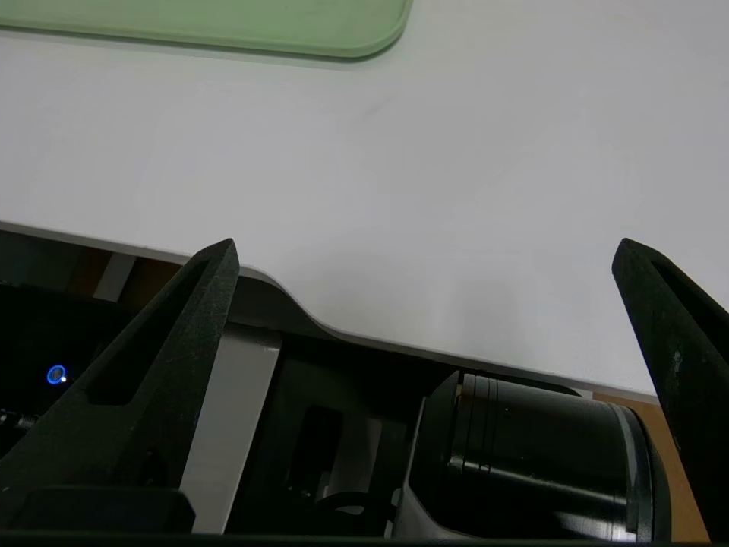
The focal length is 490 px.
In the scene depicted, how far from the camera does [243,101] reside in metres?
0.309

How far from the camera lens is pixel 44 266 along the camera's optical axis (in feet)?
1.117

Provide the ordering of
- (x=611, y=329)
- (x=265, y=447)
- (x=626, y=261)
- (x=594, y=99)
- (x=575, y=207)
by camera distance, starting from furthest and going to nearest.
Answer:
1. (x=265, y=447)
2. (x=594, y=99)
3. (x=575, y=207)
4. (x=611, y=329)
5. (x=626, y=261)

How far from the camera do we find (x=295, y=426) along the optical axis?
30.4cm

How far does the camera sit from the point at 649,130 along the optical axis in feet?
0.864

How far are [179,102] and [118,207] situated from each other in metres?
0.079

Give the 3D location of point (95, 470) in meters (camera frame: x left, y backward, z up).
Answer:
(0.034, -0.063, -0.025)

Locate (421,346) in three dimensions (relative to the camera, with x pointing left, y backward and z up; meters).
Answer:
(-0.028, -0.236, -0.035)

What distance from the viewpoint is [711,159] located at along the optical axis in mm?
252

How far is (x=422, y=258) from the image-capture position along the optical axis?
25.2 cm

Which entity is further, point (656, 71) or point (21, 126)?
point (21, 126)

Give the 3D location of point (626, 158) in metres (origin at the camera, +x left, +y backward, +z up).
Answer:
(-0.141, -0.259, 0.062)

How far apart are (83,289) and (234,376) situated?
11.7 cm

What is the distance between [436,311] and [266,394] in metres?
0.137

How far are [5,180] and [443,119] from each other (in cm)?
27.2

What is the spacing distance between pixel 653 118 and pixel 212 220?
0.251m

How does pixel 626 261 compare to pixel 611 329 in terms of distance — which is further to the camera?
pixel 611 329

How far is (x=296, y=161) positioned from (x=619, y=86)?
190mm

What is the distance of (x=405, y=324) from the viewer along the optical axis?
24.1 cm

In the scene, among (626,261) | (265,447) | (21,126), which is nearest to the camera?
(626,261)

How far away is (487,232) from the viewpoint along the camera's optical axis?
253mm

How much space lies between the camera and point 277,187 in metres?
0.281

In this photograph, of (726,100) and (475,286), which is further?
(726,100)
